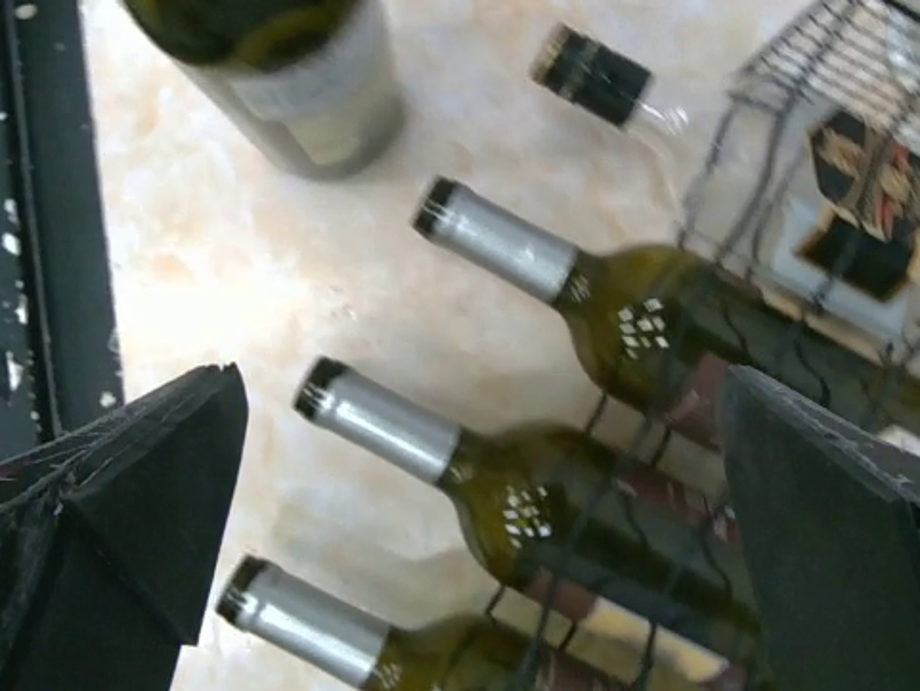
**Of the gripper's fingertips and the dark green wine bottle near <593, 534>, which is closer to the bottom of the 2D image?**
the dark green wine bottle near <593, 534>

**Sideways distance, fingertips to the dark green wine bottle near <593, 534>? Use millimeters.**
43 mm right

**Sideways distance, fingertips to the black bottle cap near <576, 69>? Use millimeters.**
40 mm right

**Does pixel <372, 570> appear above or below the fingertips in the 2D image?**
below

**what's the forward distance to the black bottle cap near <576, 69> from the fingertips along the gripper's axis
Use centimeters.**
21.9 cm

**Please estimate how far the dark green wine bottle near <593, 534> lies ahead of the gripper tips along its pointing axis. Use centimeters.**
5.3 cm

